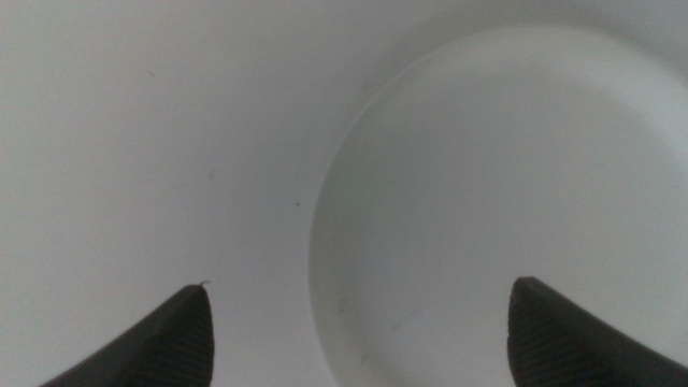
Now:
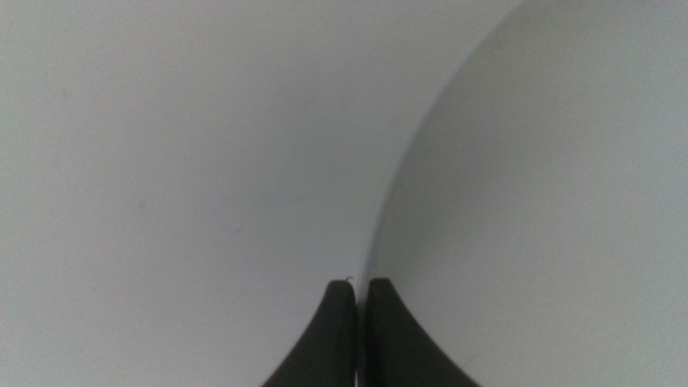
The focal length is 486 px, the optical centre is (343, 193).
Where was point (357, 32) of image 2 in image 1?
[394, 40]
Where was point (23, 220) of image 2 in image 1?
[102, 187]
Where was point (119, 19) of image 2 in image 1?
[198, 24]
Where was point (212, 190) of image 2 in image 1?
[262, 171]
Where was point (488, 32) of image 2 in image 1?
[510, 43]
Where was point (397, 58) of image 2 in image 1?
[428, 63]
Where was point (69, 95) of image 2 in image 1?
[152, 83]
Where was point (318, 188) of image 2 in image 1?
[355, 174]
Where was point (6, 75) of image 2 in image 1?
[103, 65]
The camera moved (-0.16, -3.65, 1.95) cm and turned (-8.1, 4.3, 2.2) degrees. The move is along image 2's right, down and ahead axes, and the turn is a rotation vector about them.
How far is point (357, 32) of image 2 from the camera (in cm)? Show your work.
Same point in image 1: (394, 40)
Lens distortion: small
Without the rotation = (394, 40) rotated by (8.1, -4.3, -2.2) degrees = (352, -40)
Shift in y = -40 - 32 = -72 px
Pixels from centre = -40 - 193 = -233 px
Depth = (focal length · move down - pixels from centre · move ahead) / shift = (486 · (-3.65) - (-233) · 1.95) / (-72) = (-1773.9 - (-454.35)) / (-72) = -1319.55 / (-72) = 18.3 cm
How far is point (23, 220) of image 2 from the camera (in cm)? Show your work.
Same point in image 1: (102, 187)
Lens distortion: small
Without the rotation = (102, 187) rotated by (8.1, -4.3, -2.2) degrees = (50, 127)
Shift in y = 127 - 220 = -93 px
Pixels from centre = 127 - 193 = -66 px
Depth = (focal length · move down - pixels from centre · move ahead) / shift = (486 · (-3.65) - (-66) · 1.95) / (-93) = (-1773.9 - (-128.7)) / (-93) = -1645.2 / (-93) = 17.7 cm
